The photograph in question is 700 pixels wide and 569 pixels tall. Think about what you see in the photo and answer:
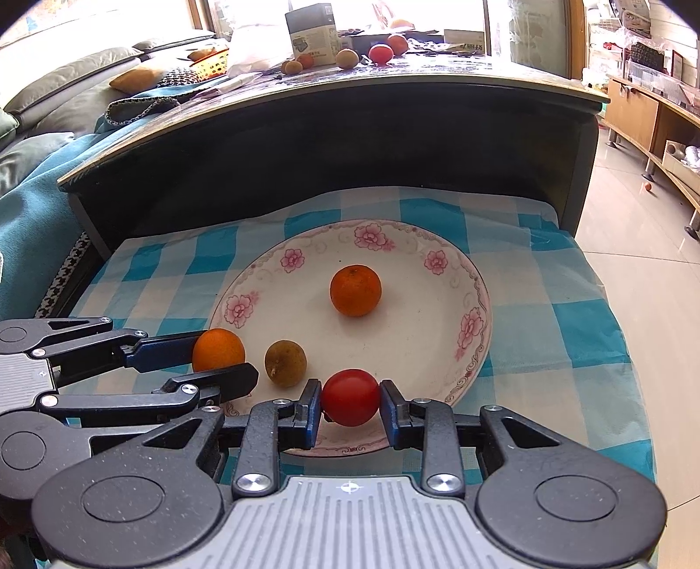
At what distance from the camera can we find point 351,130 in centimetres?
24.9

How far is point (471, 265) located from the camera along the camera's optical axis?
0.655 ft

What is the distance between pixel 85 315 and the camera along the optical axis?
0.306 metres

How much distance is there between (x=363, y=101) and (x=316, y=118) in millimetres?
43

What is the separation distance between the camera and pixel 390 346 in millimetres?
208

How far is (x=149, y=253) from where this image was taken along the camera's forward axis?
34.8cm

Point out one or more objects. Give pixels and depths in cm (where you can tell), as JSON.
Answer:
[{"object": "sofa", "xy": [39, 109]}, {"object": "red tomato", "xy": [350, 396], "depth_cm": 13.2}, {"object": "box", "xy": [313, 29]}, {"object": "orange", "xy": [355, 289], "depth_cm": 21.3}, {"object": "small brown-green fruit", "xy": [285, 363], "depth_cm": 19.2}]

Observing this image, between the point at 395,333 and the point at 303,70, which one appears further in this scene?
the point at 303,70

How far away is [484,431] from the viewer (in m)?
0.080

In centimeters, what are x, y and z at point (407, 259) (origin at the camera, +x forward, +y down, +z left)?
(24.4, -3.8, -4.2)

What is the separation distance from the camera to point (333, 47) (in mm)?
435

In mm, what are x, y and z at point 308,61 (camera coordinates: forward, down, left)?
(453, -442, 77)

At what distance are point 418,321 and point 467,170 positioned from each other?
15.6 cm

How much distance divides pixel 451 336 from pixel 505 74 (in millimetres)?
226

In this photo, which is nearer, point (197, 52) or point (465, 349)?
point (465, 349)

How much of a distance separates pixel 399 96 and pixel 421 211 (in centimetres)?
10.2

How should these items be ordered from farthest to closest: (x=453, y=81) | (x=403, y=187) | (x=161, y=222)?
(x=161, y=222)
(x=403, y=187)
(x=453, y=81)

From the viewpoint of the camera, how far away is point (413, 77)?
19.6cm
